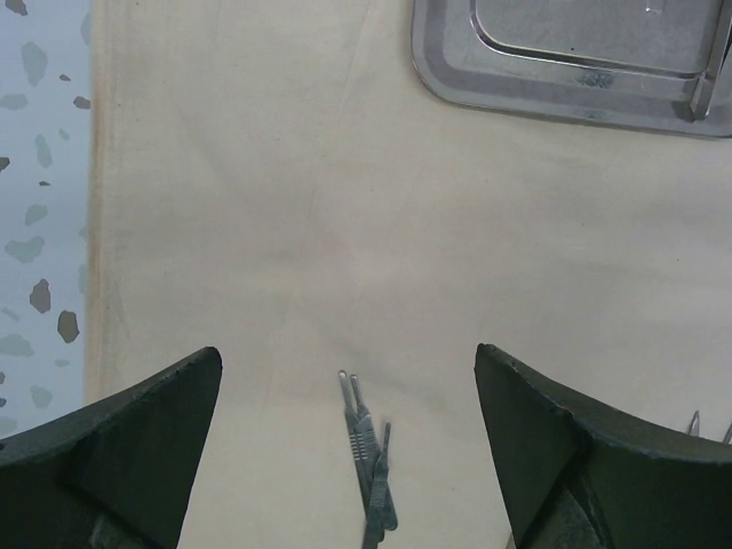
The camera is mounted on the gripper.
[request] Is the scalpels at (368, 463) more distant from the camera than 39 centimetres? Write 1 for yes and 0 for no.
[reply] 0
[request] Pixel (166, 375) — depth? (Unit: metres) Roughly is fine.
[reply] approximately 0.11 metres
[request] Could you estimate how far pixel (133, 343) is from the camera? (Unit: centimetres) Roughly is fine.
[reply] approximately 27 centimetres
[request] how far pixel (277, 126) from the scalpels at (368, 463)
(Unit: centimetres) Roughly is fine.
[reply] approximately 23 centimetres
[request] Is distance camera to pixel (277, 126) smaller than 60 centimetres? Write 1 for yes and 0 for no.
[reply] 1
